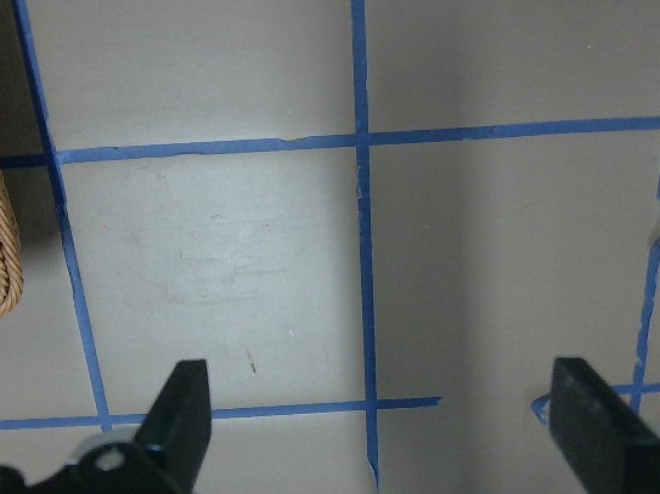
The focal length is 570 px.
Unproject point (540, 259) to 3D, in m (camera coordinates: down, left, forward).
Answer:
(0.010, -0.174, 0.470)

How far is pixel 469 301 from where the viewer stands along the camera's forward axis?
1.582 ft

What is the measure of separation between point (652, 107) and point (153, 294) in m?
0.423

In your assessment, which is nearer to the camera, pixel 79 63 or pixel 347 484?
pixel 79 63

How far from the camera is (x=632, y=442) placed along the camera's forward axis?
0.350ft

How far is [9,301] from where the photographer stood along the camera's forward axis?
407 mm

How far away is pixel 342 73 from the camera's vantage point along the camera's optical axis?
41.9 cm

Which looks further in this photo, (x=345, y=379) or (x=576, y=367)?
(x=345, y=379)

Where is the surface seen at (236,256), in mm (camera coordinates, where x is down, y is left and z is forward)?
(8, 77, 467)

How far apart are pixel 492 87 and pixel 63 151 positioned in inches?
12.99

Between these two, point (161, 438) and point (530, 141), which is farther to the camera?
point (530, 141)

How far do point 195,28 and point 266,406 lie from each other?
1.056 feet

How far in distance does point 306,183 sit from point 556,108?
0.654ft

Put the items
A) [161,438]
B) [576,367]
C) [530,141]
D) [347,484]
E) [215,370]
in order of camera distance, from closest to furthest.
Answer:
[161,438] → [576,367] → [530,141] → [215,370] → [347,484]

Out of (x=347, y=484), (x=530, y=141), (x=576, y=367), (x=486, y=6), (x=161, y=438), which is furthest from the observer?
(x=347, y=484)

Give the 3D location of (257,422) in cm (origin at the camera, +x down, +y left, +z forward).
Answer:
(16.0, 6.6, 52.1)

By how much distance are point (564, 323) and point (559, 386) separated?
38.2 cm

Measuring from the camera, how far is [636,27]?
0.409 metres

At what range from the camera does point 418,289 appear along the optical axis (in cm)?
47.8

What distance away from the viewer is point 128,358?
0.498 meters

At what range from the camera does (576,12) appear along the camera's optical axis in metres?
0.405

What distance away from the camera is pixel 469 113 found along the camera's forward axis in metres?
0.429

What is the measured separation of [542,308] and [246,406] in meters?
0.274
